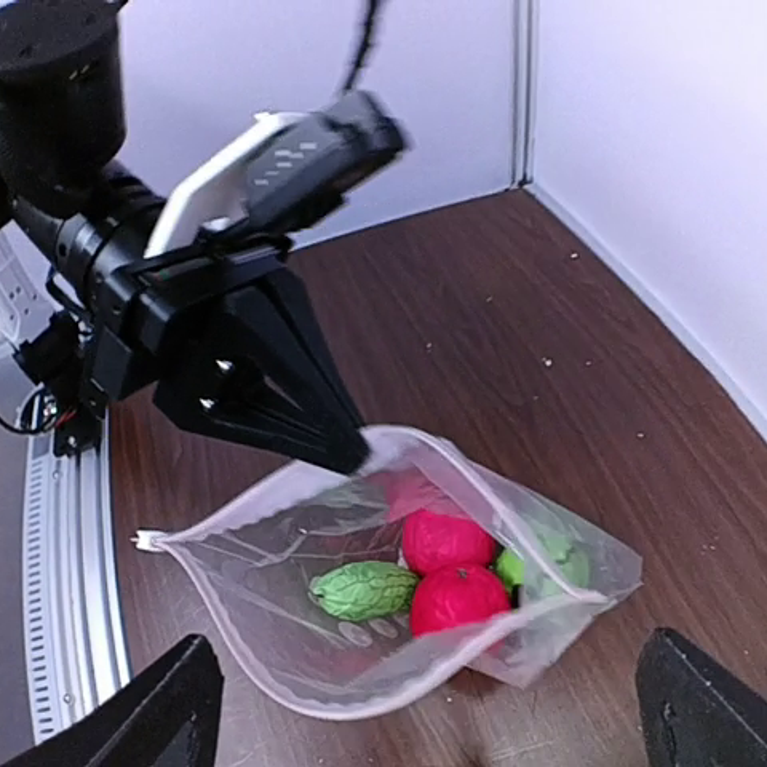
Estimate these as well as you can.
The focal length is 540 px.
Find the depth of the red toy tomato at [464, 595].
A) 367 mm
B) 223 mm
A)
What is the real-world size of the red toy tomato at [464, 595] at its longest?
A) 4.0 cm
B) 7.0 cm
B)
